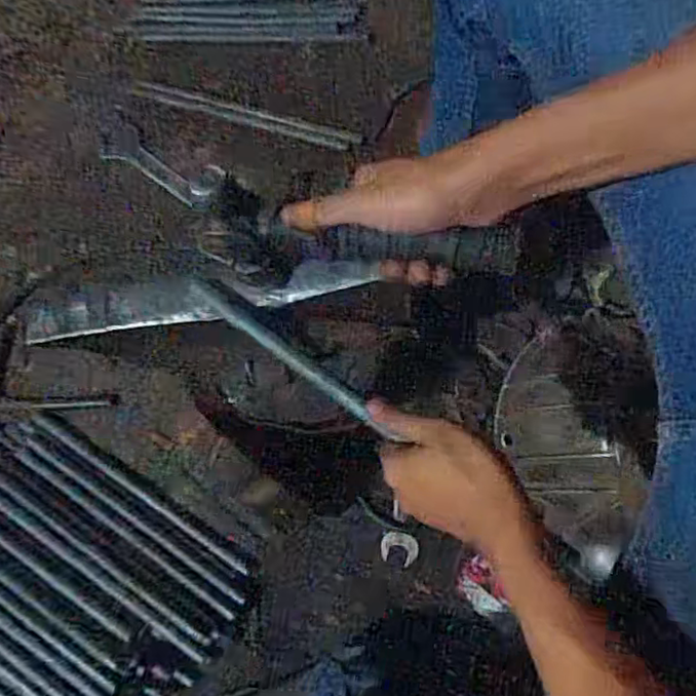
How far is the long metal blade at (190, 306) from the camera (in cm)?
49.2
